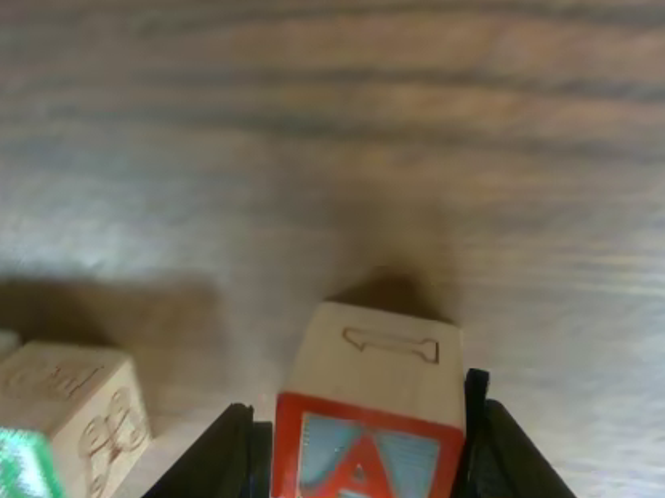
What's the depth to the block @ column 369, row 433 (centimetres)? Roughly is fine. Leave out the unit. 8
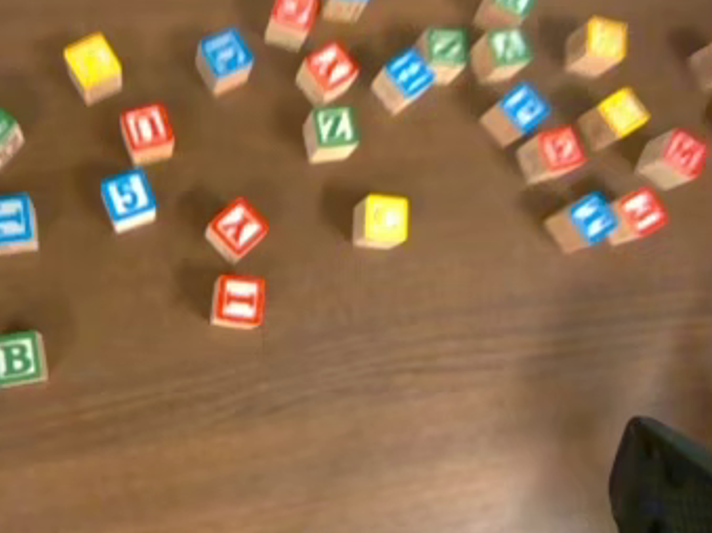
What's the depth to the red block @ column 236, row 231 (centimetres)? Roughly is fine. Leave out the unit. 45
